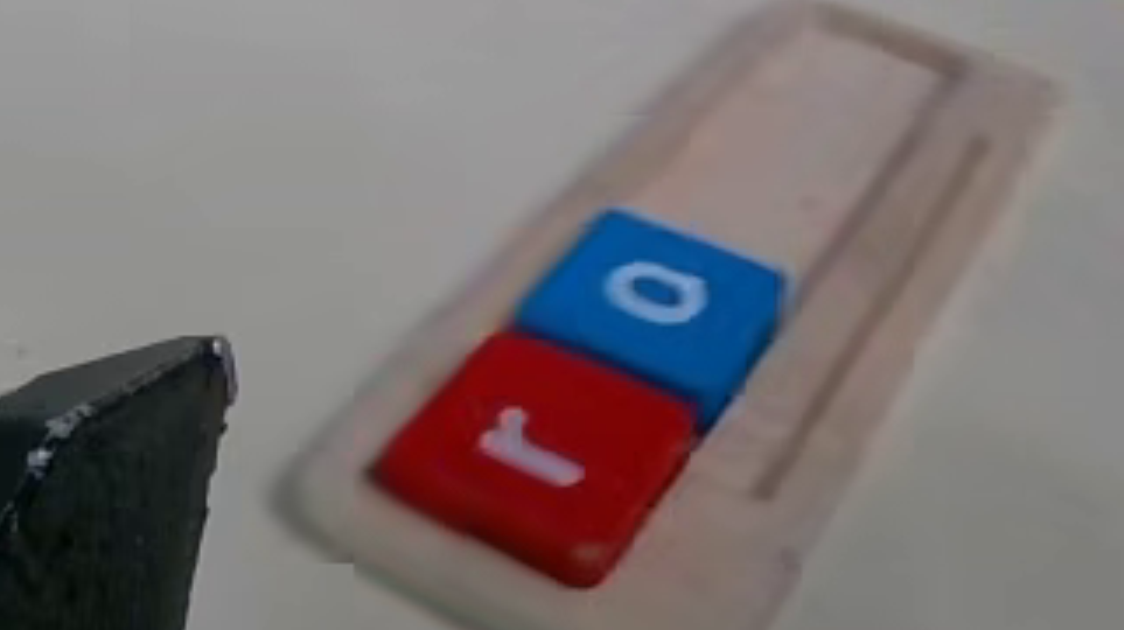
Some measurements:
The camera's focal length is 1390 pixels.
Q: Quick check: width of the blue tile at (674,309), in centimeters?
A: 3.2 centimeters
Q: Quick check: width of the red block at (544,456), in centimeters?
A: 3.1 centimeters
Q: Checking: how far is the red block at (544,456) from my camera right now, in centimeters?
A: 17.5 centimeters
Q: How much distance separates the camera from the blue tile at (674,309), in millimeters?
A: 199 millimeters
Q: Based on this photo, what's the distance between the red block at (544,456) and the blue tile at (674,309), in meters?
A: 0.035 meters
